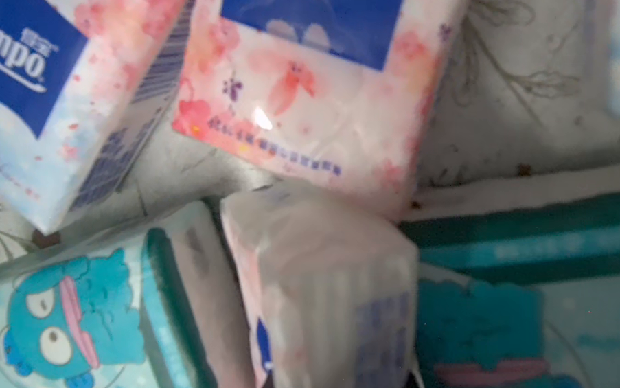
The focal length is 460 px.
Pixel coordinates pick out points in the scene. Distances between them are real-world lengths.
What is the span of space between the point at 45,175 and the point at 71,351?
0.135 ft

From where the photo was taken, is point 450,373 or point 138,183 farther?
point 138,183

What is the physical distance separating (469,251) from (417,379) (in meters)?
0.026

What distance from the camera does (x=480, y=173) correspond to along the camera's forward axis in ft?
0.362

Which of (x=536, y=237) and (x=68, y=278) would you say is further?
(x=68, y=278)

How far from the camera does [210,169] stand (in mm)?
135

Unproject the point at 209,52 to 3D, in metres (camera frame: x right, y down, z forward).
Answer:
(-0.020, -0.026, 0.090)

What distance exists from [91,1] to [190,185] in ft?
0.185

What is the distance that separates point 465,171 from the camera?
111mm

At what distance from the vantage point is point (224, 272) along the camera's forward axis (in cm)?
13.2

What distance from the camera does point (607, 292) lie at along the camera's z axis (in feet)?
0.262

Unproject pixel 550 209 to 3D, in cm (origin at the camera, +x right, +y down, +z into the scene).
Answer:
(4.4, 0.2, 8.2)

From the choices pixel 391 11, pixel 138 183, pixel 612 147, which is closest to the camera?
pixel 391 11

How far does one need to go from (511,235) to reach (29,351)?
12.1cm

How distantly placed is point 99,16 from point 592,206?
10.2cm

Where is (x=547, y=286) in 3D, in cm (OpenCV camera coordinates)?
(4.3, 1.5, 8.2)

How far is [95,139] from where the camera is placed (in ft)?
0.361

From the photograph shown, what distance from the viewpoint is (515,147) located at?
0.106 meters

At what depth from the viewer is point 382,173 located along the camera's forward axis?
86 millimetres

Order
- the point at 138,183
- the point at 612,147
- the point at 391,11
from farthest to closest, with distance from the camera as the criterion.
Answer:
the point at 138,183 → the point at 612,147 → the point at 391,11

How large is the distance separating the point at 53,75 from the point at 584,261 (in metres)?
0.113

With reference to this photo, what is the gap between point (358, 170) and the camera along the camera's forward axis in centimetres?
8.7

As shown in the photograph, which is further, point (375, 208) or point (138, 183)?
point (138, 183)
